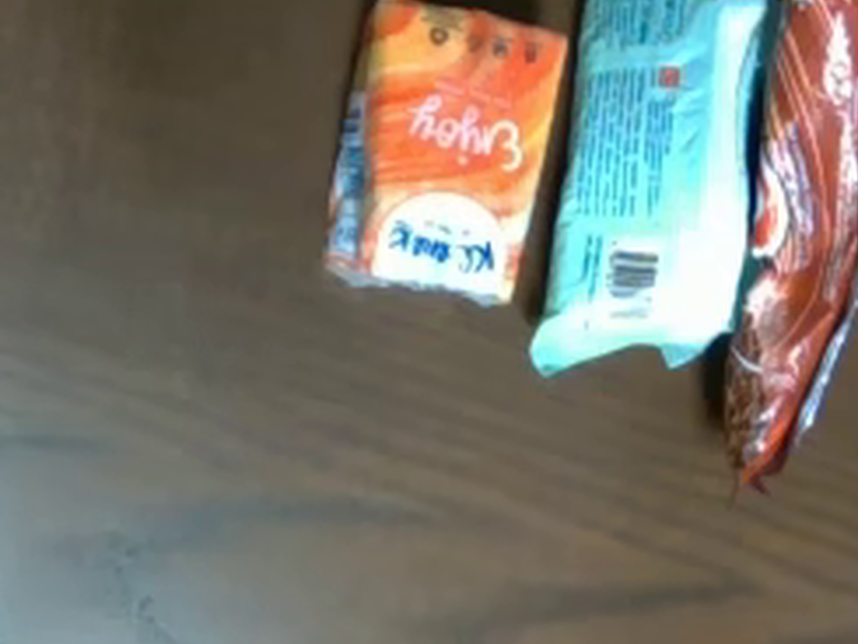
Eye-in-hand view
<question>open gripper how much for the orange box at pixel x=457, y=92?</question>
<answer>The span of the orange box at pixel x=457, y=92 from edge to edge is 0.05m.</answer>
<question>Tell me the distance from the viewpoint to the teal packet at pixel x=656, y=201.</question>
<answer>From the lens, the teal packet at pixel x=656, y=201 is about 0.31m away.</answer>
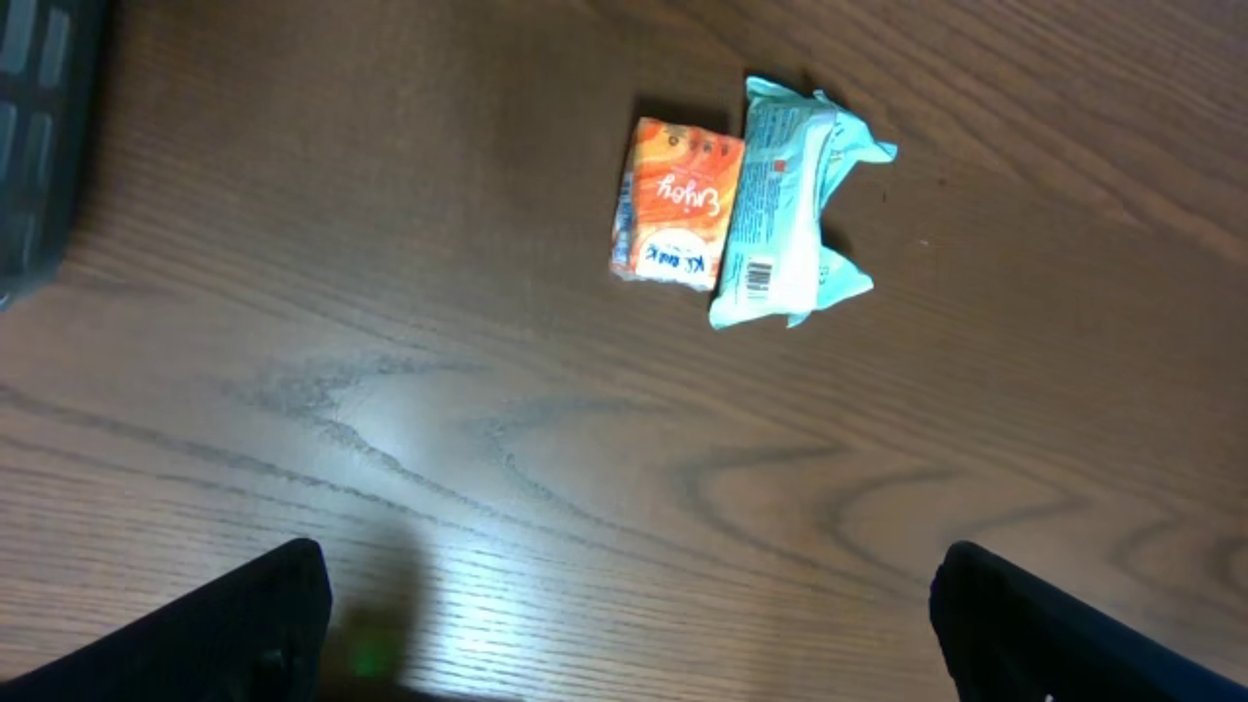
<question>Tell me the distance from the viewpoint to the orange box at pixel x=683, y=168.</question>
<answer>From the lens, the orange box at pixel x=683, y=168 is about 0.30m away.</answer>
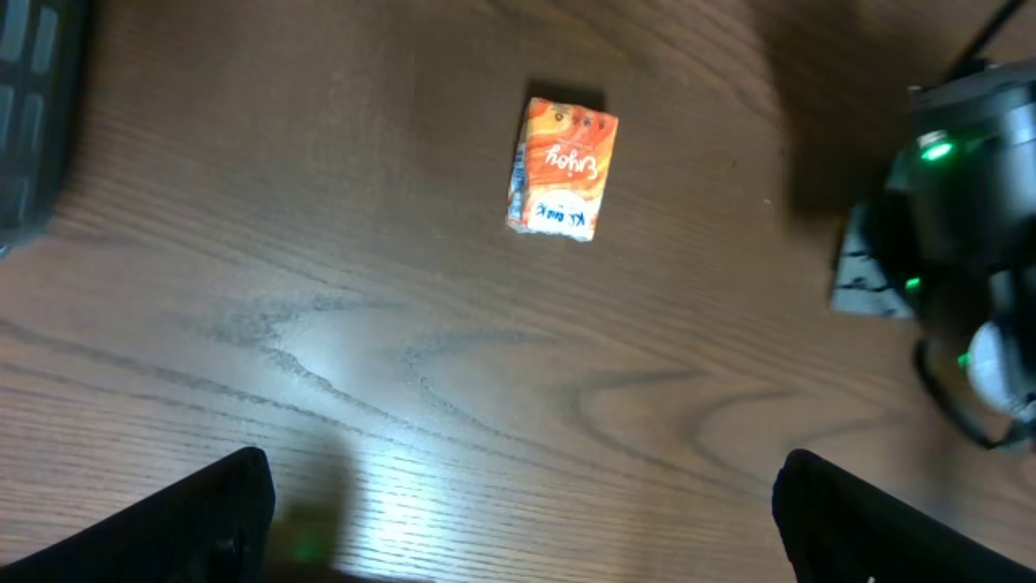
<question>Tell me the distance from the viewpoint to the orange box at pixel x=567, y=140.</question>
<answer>From the lens, the orange box at pixel x=567, y=140 is about 0.30m away.</answer>
